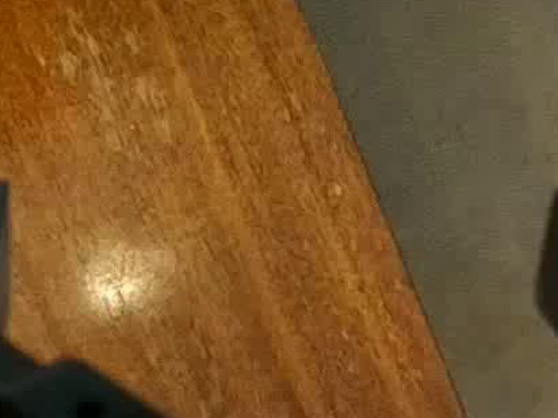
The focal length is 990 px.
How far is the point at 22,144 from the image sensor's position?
0.430m

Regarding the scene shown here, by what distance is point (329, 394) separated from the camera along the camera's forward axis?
19.53 inches

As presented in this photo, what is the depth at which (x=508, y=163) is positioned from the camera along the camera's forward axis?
132.3 cm

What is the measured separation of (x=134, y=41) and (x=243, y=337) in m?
0.149

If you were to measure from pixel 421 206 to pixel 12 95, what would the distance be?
36.73 inches

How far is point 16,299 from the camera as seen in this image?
0.447 metres

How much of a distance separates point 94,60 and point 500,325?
3.386ft

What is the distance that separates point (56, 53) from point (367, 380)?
21.5cm

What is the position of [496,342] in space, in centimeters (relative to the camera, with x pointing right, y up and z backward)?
(26.9, -16.8, -138.0)

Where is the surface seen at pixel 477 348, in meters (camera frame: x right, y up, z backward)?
(0.245, -0.175, -1.376)

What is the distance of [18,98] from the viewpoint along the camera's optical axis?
42.4cm

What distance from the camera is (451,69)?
1.276 meters

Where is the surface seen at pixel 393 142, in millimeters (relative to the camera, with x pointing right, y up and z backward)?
(137, 84, -1280)

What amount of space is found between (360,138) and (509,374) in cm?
37.6

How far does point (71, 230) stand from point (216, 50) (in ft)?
0.343

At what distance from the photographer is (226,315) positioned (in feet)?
1.554

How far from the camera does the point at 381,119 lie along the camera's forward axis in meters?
1.269

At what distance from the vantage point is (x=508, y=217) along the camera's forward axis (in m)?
1.341
